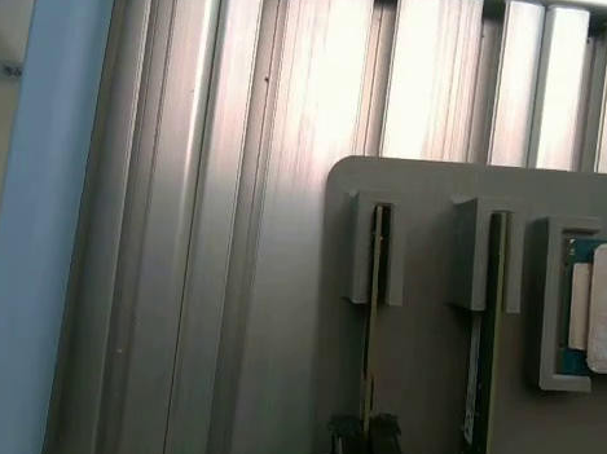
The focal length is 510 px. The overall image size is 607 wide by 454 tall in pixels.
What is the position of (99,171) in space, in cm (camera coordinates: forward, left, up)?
(18.4, 7.2, 2.0)

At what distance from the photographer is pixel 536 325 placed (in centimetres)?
17.0

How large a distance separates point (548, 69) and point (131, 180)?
15.7 centimetres

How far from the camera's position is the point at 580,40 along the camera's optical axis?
188 millimetres

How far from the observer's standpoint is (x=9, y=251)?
0.14 metres

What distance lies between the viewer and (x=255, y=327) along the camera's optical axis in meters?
0.18

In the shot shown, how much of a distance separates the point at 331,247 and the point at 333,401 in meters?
0.05

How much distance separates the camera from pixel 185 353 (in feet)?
0.59

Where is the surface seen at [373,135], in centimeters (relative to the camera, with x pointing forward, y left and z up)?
(18.7, -2.5, 3.3)

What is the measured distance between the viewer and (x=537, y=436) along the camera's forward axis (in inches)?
6.77

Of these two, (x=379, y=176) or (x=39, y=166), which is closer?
(x=39, y=166)

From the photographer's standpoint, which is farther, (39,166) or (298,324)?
(298,324)

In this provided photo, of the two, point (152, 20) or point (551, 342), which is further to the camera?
point (152, 20)

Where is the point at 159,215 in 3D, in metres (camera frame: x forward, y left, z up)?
(0.183, 0.051, 0.004)

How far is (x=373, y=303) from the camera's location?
15.8 cm

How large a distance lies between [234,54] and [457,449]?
161 millimetres

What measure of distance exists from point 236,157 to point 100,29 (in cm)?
5.7

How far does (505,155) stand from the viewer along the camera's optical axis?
185 millimetres

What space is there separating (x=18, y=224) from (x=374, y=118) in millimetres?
121

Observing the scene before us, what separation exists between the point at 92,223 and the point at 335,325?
93 millimetres

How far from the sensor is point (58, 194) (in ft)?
0.49
